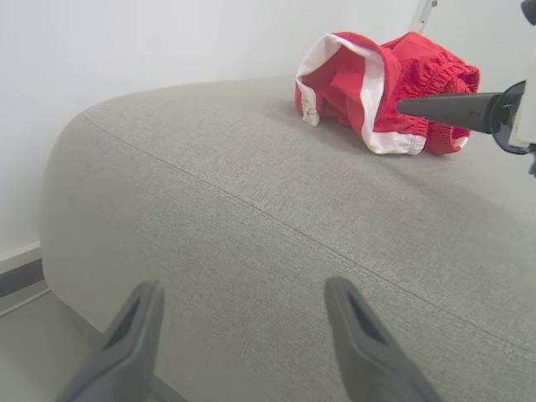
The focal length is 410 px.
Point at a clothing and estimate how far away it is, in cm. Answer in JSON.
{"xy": [360, 74], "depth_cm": 37.2}
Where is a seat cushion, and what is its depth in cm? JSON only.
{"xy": [216, 198], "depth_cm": 33.3}
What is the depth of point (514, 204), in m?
0.367
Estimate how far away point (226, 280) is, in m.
0.325
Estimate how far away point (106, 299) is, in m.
0.416
